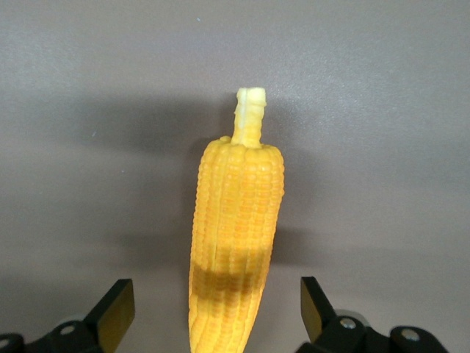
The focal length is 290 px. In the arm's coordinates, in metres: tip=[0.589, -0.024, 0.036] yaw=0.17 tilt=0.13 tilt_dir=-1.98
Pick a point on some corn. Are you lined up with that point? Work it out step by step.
Corn: at (240, 178)
Spot straight below the gripper: (218, 281)
Error right in the picture ≈ 0.014 m
Error up in the picture ≈ 0.062 m
Picture right, in the arm's axes = (cos(yaw), sin(yaw)) = (cos(0.17), sin(0.17)) = (0.986, 0.169)
Picture up, in the arm's axes = (-sin(yaw), cos(yaw)) = (-0.169, 0.986)
Move = error right · picture right + error up · picture up = 0.014 · (0.986, 0.169) + 0.062 · (-0.169, 0.986) = (0.003, 0.063) m
Goal = tip + move = (0.589, -0.024) + (0.003, 0.063) = (0.592, 0.039) m
Distance to move = √(0.003² + 0.063²) = 0.063 m
Lined up (within 0.02 m)? 0.063 ≥ 0.02, so no
